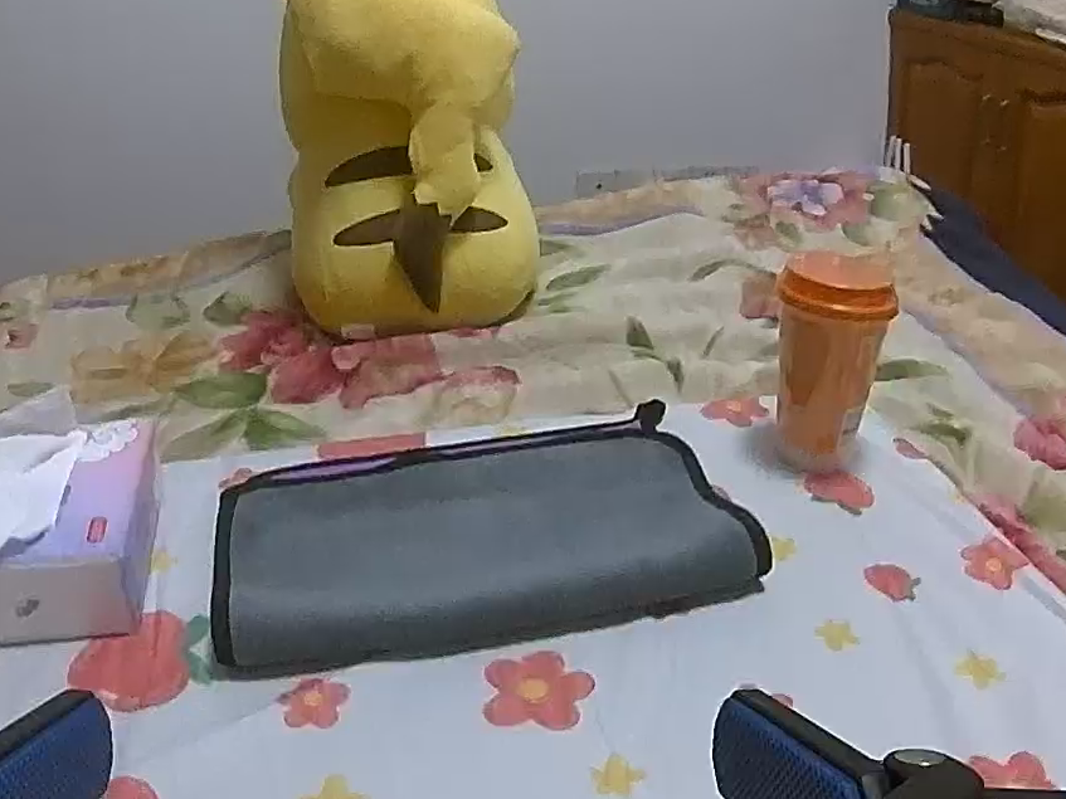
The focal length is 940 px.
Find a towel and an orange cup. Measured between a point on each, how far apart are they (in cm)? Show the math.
Towel: at (487, 550), depth ≈ 51.4 cm
Orange cup: at (833, 380), depth ≈ 54.9 cm
Gap across the image ≈ 24.5 cm
Depth gap = 54.9 - 51.4 = 3.5 cm
Distance = √(gap across the image² + depth gap²) = √(24.5² + 3.5²) = 24.7 cm
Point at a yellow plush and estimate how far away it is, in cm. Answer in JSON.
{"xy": [412, 116], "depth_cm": 75.5}
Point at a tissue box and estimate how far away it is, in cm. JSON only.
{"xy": [59, 544], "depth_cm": 46.7}
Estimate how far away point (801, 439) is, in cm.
58.5
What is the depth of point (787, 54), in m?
1.747
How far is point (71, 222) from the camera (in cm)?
171.2
